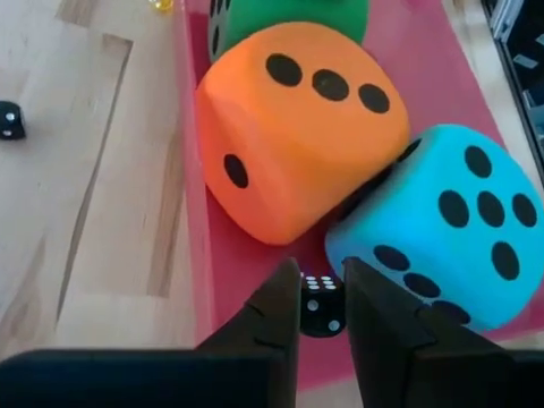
Prompt: Checking: how far is pixel (436, 279) from my camera right now? (Unit: mm) Just the number.
Response: 151

Prompt: does the small black die at (321, 308) exceed 60 millimeters in distance from the camera
Response: yes

Prompt: the depth at pixel (502, 313)? (Unit: mm) Just the number.
Response: 148

Prompt: Depth estimate for pixel (23, 297), please. (Unit: mm) Just the number.
Response: 158

Prompt: Find the real distance, not the image one, between the small black die at (321, 308) and pixel (511, 188). (Unit: mm) Just the number.
Response: 129

Prompt: Would you say pixel (422, 205) lies more than 300 millimeters from where the camera is?
Response: no

